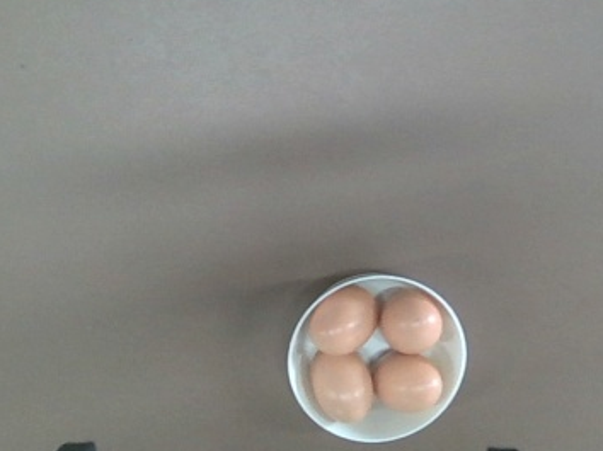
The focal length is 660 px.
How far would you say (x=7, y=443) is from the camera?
1.616ft

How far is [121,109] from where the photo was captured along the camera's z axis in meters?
0.443

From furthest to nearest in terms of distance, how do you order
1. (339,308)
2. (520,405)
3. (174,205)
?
(520,405), (174,205), (339,308)

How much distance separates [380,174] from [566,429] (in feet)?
0.817

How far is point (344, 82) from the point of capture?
44.1 centimetres

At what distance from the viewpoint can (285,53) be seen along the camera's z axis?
17.19 inches

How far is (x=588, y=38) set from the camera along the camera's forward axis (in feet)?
1.432

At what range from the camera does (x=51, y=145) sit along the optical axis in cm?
44.8

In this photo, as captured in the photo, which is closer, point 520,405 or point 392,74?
point 392,74

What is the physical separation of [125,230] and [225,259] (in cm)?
7.1

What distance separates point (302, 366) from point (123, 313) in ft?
0.435

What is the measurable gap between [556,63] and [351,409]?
0.894ft

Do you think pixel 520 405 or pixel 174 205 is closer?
pixel 174 205

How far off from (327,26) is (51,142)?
199mm

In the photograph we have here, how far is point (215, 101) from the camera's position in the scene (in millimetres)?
443

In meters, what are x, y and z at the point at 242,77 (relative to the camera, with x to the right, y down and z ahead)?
(-0.038, -0.098, 0.440)

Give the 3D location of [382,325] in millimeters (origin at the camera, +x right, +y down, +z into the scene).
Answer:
(54, 67, 438)

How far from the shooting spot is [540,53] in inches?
17.25

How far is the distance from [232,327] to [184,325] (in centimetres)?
3.4

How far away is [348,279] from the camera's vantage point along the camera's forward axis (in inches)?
16.78

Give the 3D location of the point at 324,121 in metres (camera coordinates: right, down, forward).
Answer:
(0.016, -0.070, 0.446)

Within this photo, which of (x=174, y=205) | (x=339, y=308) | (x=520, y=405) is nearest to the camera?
(x=339, y=308)

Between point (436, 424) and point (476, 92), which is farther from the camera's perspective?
point (436, 424)
